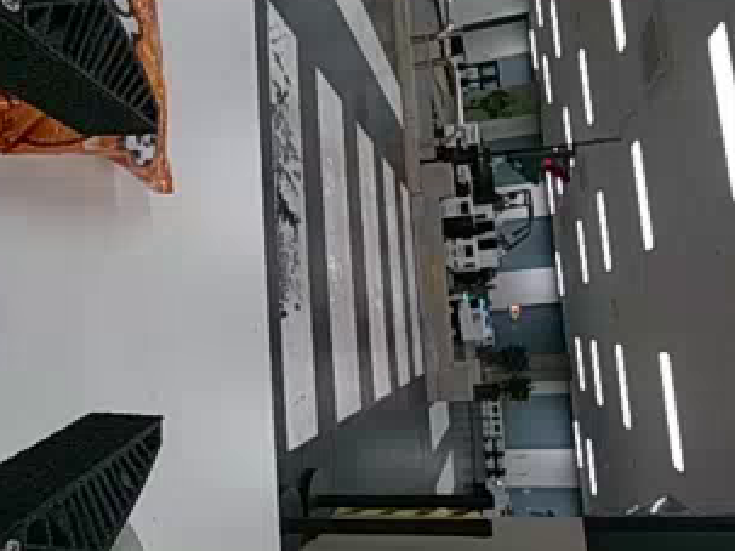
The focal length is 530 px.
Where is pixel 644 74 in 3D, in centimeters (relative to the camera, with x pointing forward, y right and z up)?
(558.8, 291.8, 213.1)

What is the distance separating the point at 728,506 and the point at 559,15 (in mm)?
9242

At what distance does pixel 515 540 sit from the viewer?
246.2 cm

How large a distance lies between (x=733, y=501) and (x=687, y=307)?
1691 mm

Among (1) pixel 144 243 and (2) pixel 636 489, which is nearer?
(1) pixel 144 243

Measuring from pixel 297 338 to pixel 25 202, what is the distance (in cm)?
239.9

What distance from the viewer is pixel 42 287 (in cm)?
31.5

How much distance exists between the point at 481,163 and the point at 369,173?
19.718 feet

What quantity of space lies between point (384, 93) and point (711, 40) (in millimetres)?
2916

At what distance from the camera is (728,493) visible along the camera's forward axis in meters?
4.435

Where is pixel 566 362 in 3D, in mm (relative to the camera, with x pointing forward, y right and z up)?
(13765, 5139, -2266)

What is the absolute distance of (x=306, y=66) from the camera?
3201 millimetres

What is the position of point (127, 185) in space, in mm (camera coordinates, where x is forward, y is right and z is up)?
(402, -186, 70)

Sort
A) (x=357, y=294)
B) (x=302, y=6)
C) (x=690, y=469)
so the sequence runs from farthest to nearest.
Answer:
1. (x=690, y=469)
2. (x=357, y=294)
3. (x=302, y=6)

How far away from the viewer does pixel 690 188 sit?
4666 millimetres

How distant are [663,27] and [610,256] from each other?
396.4cm

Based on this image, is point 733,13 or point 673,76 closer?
point 733,13

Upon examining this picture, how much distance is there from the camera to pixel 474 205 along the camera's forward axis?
9.959 metres

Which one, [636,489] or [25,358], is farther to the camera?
[636,489]

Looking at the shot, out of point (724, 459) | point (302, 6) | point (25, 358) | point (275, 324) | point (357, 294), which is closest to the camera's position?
point (25, 358)

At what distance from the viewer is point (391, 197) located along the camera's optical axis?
5.473 metres

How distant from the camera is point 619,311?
7941mm

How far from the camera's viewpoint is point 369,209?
14.590 ft
